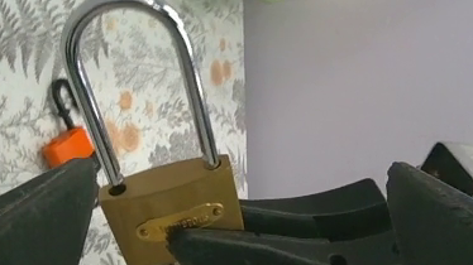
### Taking error as where the robot ended minus where it should be, in image x increasing rightward: if it should be at the brass padlock but ended at the steel shackle, is the error negative or positive?
negative

### If the steel shackle were stacked directly on top of the brass padlock, which way would the steel shackle have to shift sideways in the image: left or right?
right

### Which of the brass padlock or the steel shackle has the larger y coordinate if y increases upward in the image?
the steel shackle

